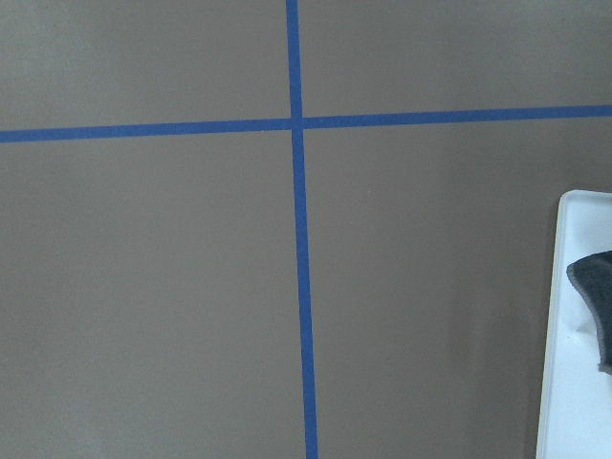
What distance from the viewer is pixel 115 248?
14.45 inches

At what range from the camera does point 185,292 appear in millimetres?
368

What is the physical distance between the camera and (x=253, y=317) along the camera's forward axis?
369mm

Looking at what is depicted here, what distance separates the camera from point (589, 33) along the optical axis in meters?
0.383

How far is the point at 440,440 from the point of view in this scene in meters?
0.370

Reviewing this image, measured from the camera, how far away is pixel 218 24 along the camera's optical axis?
1.228 feet

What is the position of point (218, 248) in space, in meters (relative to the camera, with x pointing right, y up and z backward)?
(-0.073, -0.013, -0.369)

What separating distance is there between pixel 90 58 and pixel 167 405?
0.969ft

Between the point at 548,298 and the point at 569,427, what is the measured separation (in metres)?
0.107

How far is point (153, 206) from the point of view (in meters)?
0.369

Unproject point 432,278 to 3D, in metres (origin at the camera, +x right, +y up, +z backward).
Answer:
(0.106, -0.039, -0.373)

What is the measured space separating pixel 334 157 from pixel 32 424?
331 mm

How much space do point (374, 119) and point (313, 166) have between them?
2.59 inches

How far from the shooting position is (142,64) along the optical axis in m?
0.372

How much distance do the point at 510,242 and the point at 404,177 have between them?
10.5cm

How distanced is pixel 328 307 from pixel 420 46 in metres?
0.235

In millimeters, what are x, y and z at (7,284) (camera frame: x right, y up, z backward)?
(-246, -43, -364)

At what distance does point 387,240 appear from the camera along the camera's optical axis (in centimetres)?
37.3
